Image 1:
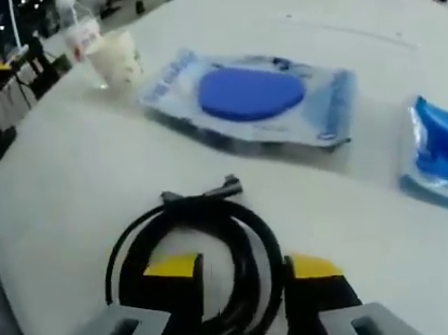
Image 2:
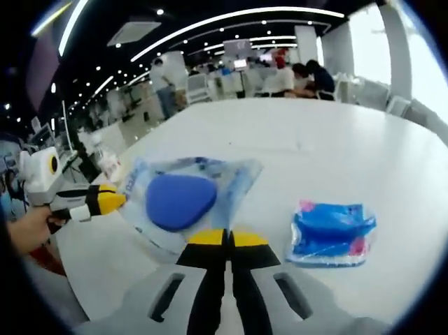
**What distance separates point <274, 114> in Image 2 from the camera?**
583 millimetres.

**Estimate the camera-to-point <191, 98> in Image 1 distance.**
228 millimetres.

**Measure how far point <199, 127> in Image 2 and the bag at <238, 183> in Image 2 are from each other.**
491 millimetres.

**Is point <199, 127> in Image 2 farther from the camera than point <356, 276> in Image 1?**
Yes.

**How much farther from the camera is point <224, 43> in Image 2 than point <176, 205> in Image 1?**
2105 millimetres.

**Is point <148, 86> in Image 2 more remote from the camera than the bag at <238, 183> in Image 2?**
Yes.

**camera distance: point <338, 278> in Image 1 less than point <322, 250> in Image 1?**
Yes.

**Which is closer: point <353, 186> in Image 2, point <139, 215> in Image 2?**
Point <139, 215> in Image 2.

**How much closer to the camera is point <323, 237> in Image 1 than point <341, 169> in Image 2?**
136 millimetres.

